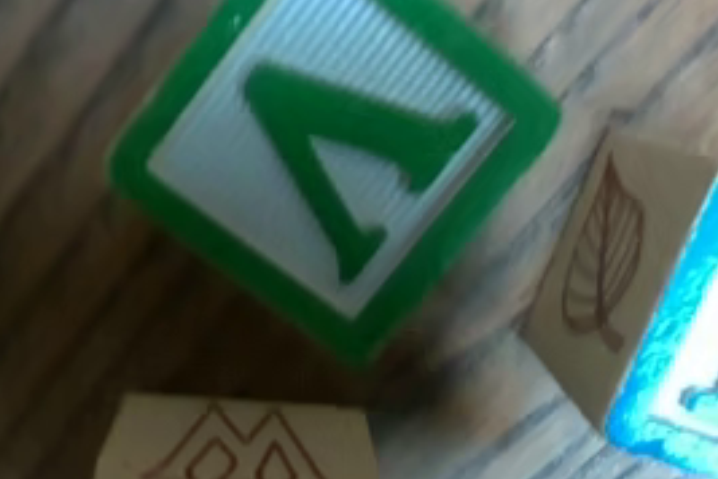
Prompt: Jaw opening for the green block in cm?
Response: ~2.8 centimetres

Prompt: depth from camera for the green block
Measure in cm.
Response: ~7.4 centimetres

